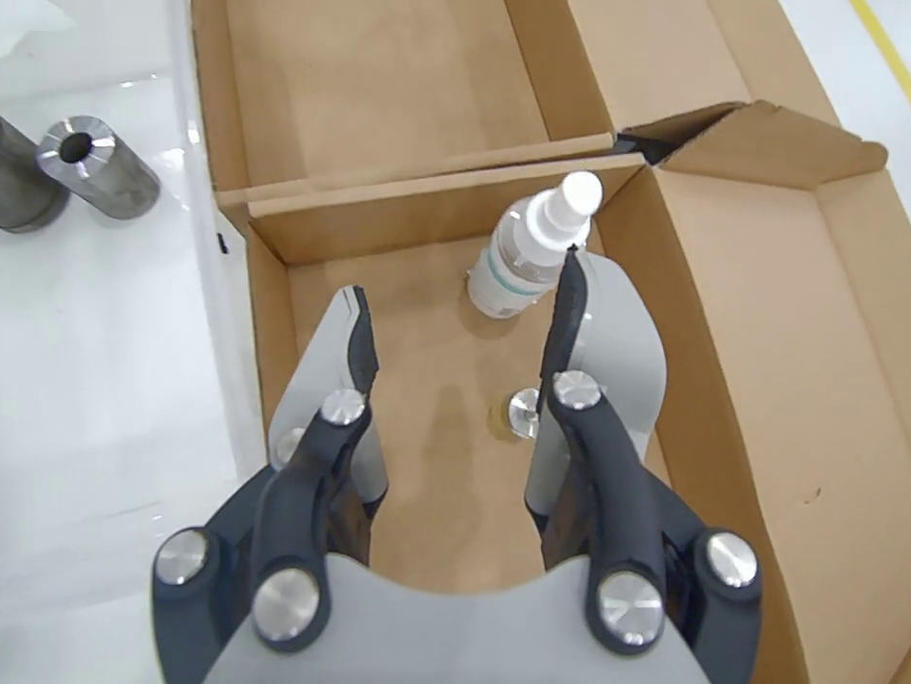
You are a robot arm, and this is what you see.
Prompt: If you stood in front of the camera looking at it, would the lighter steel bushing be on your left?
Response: No.

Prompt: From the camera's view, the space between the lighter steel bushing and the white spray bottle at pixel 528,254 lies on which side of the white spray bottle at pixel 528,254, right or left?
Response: Left.

